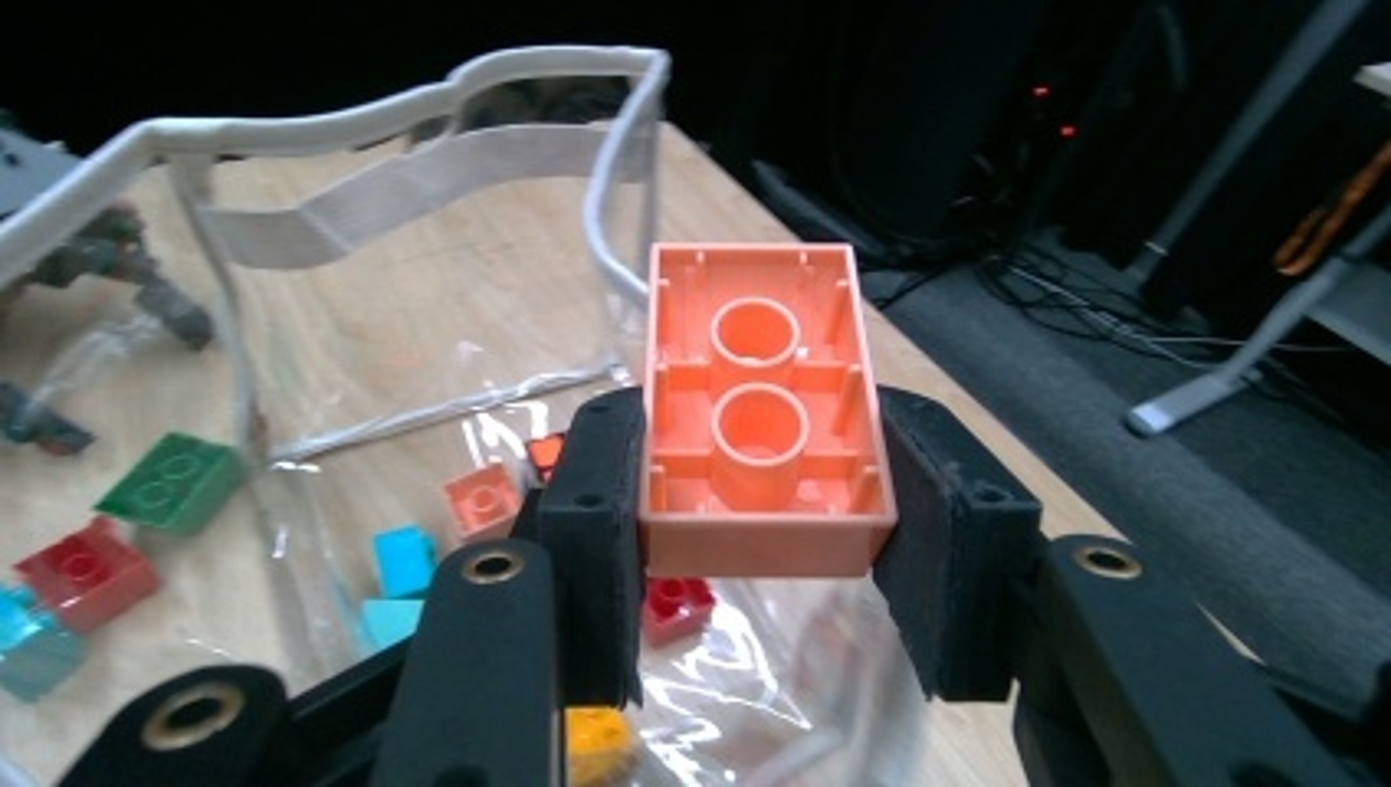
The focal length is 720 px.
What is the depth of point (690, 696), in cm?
31.1
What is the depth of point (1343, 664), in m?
1.208
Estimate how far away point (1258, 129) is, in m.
1.713
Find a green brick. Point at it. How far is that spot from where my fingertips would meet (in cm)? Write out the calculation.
Where the fingertips would meet: at (751, 448), depth ≈ 11.2 cm
Green brick: at (175, 486), depth ≈ 31.2 cm
Forward = object depth - fingertip depth = 31.2 - 11.2 = 20.0 cm
Right of the fingertips ≈ -23.8 cm
Down from the fingertips ≈ 3.2 cm
Distance = √(forward² + right² + down²) = √(20.0² + (-23.8)² + 3.2²) = 31.3 cm
